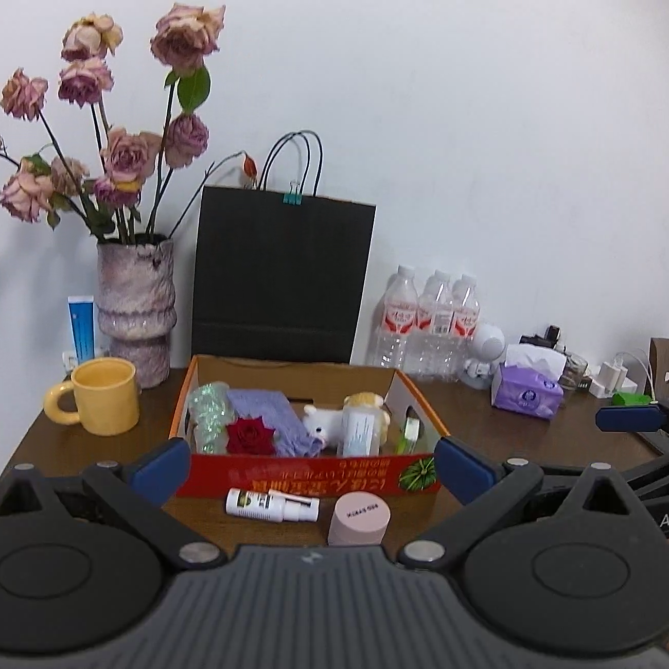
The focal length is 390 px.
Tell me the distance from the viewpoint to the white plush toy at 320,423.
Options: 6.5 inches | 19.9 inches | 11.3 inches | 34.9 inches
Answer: 19.9 inches
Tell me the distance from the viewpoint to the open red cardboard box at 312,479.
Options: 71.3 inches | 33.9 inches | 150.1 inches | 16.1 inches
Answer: 16.1 inches
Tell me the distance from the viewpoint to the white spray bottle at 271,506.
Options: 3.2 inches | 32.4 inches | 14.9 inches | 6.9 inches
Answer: 14.9 inches
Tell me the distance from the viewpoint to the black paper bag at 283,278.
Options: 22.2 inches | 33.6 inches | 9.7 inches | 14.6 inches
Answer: 22.2 inches
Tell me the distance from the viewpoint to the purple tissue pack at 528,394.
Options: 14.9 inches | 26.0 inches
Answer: 26.0 inches
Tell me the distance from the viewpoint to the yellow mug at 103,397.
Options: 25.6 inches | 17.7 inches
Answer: 17.7 inches
